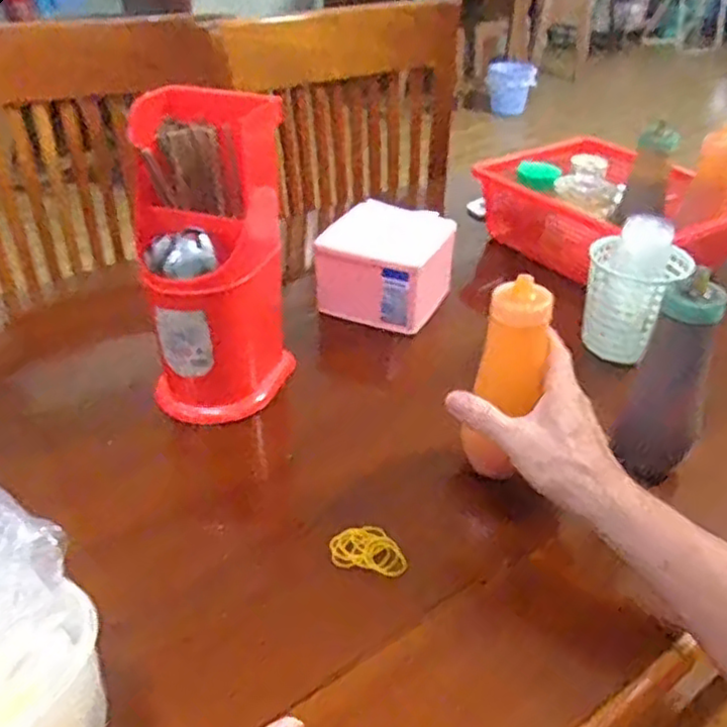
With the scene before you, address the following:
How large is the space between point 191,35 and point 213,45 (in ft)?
0.117

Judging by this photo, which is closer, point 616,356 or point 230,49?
point 616,356

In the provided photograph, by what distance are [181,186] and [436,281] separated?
0.326 meters

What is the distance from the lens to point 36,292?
1007 mm

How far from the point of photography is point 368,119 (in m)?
1.081

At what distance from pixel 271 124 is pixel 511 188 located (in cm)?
37.5

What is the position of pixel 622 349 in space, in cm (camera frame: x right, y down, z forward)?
(26.8, -1.4, 72.4)

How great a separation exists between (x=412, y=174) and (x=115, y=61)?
47.6 cm

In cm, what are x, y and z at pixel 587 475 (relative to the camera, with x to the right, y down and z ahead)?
(15.1, 7.5, 47.2)

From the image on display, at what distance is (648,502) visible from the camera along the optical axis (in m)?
0.462

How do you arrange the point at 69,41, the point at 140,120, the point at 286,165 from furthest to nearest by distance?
1. the point at 286,165
2. the point at 69,41
3. the point at 140,120

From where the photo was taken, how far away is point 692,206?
0.885 m

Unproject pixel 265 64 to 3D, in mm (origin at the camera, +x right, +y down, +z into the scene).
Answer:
(-134, -406, 949)

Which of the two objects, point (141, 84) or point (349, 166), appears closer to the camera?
point (141, 84)

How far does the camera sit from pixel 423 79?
104.9 centimetres

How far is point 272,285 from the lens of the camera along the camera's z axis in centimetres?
66.4

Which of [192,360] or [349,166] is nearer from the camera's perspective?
[192,360]

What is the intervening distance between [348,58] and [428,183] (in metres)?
0.245

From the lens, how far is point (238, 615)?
97.1 cm

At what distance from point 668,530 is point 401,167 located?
2.704 ft

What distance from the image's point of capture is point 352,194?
113.7 cm

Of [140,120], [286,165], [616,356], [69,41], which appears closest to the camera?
[140,120]

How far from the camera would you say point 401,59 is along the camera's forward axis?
1028 millimetres
